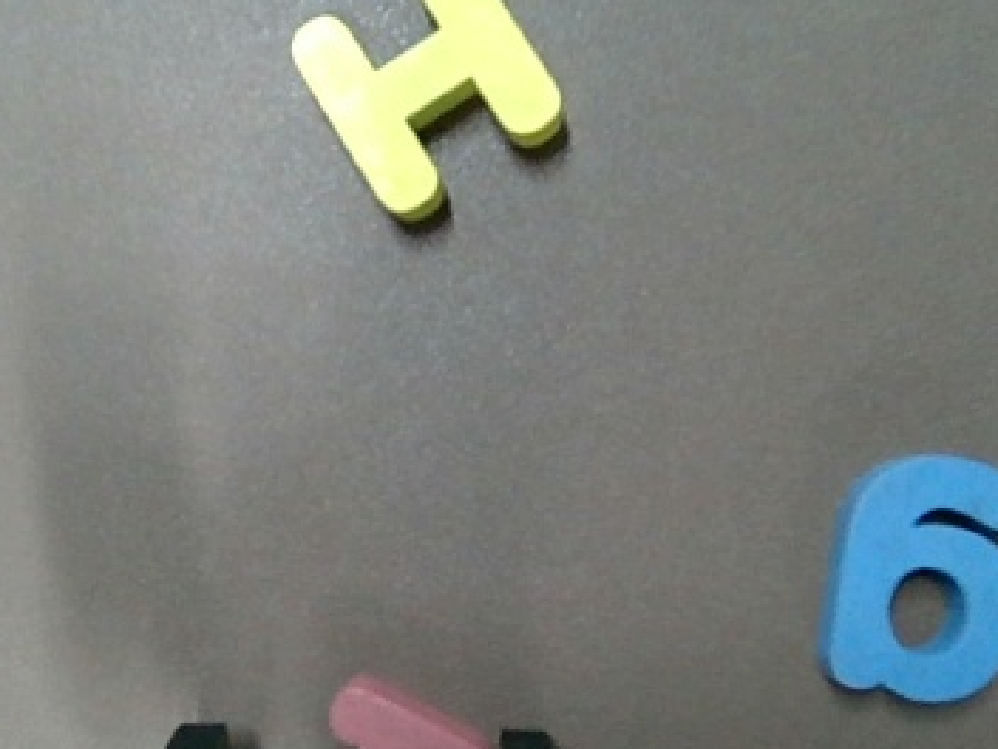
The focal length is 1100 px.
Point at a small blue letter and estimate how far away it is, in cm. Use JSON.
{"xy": [925, 514], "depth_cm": 14.9}
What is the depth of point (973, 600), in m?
0.145
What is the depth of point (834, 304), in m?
0.156
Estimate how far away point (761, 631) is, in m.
0.155
